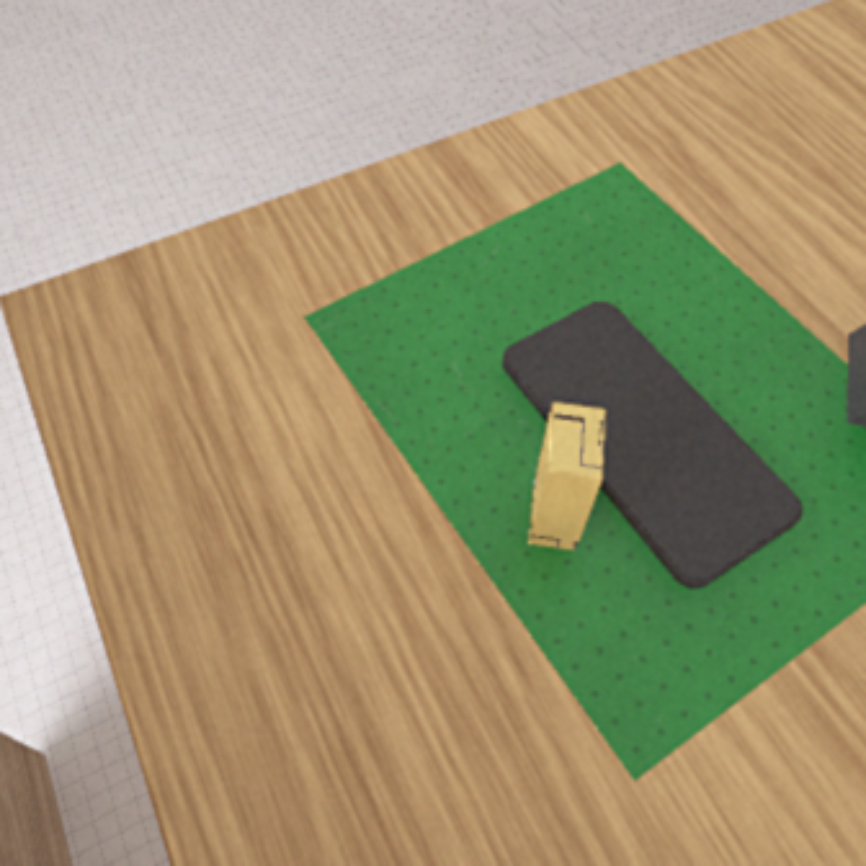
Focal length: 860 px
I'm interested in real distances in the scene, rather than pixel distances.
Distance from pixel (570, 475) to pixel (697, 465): 0.10 meters
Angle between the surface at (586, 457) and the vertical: 89°
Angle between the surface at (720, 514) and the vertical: 90°
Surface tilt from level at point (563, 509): 90°
